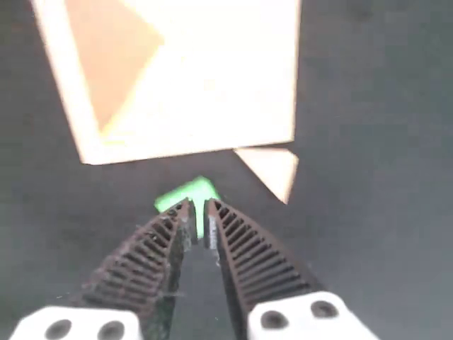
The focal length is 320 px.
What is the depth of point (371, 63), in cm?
19.3
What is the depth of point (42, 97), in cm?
17.8
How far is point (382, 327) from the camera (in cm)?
32.1
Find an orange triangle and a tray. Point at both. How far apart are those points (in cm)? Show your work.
Orange triangle: pixel (106, 57), depth ~ 17.1 cm
Tray: pixel (191, 147), depth ~ 20.2 cm
Offset in the image plane ~ 6.3 cm
Depth offset = 20.2 - 17.1 = 3.1 cm
Distance = sqrt(offset in the image plane**2 + depth offset**2) = sqrt(6.3**2 + 3.1**2) = 7.0 cm
